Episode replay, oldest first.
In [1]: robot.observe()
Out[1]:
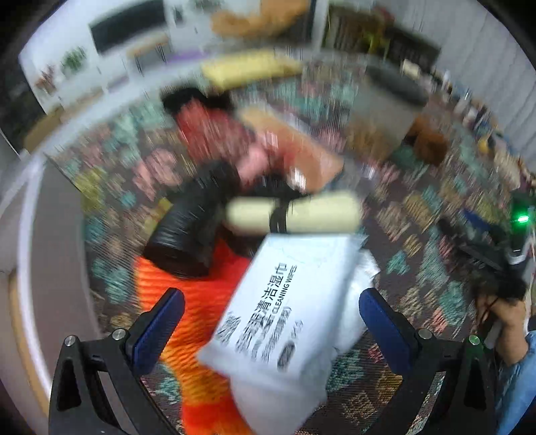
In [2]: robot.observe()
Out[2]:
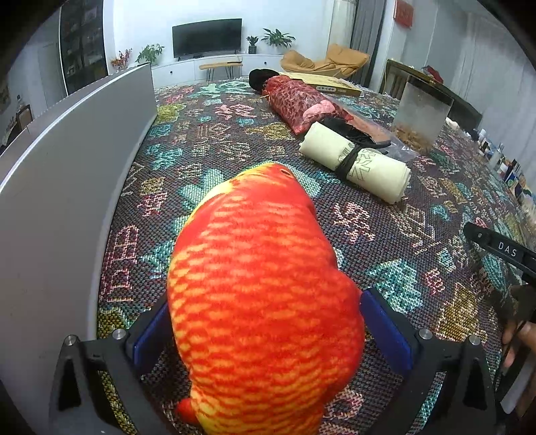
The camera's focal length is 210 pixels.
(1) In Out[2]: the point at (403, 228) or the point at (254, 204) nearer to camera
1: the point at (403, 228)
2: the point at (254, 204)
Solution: 2
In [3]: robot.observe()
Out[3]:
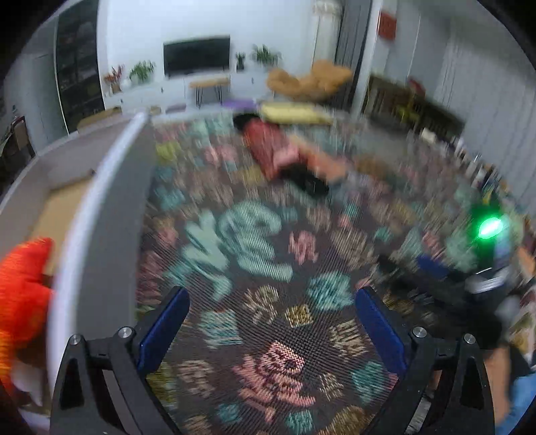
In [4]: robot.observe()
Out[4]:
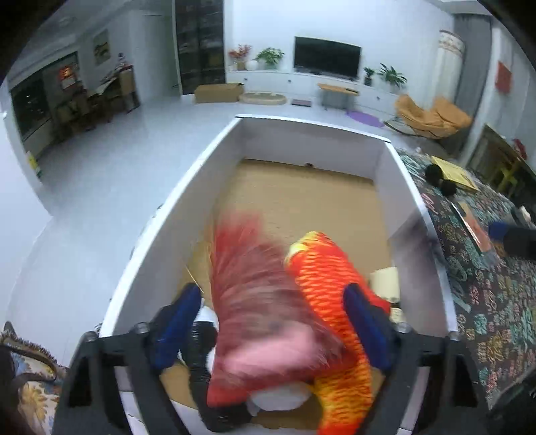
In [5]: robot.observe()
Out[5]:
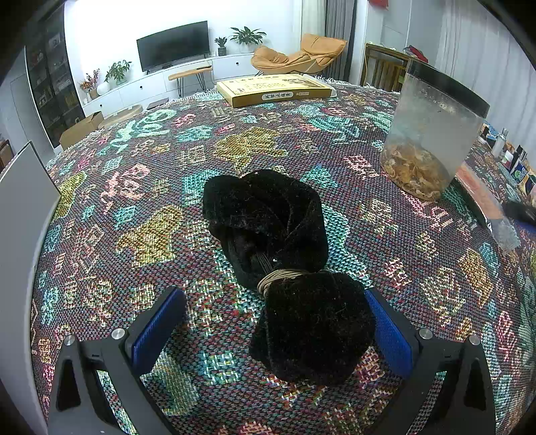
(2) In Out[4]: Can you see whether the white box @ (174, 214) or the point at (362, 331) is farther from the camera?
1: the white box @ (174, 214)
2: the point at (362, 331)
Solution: 1
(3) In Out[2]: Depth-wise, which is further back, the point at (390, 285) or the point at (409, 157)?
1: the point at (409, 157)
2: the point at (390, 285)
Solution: 1
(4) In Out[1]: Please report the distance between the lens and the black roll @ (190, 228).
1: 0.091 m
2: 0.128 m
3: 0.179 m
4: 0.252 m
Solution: 2
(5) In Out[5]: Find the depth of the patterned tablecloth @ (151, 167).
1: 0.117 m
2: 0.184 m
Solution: 2
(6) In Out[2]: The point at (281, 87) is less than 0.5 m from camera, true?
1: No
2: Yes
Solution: 2
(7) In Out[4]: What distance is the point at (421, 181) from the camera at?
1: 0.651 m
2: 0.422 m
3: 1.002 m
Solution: 2
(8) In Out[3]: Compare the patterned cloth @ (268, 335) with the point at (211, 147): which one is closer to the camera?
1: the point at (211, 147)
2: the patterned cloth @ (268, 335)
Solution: 2
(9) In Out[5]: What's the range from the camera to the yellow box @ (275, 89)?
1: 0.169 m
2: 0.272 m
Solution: 2
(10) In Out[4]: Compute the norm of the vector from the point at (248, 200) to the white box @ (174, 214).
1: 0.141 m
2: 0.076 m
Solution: 1
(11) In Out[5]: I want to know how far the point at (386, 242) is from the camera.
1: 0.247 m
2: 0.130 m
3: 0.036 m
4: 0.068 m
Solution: 2
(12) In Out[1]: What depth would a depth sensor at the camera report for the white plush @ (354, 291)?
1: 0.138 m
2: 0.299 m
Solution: 1
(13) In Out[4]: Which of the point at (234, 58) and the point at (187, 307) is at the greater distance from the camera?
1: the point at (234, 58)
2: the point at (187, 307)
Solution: 1
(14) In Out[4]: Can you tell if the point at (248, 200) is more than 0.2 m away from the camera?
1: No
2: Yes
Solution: 2
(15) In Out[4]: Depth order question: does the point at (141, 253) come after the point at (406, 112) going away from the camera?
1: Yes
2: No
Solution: 2
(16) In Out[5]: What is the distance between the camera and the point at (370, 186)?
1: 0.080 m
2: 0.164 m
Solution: 2
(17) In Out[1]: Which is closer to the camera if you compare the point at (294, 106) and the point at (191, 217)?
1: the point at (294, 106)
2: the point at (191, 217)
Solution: 2
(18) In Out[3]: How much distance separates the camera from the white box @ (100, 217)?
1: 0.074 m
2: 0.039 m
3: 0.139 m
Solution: 3
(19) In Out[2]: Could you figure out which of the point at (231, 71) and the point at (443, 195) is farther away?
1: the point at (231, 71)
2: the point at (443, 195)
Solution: 1
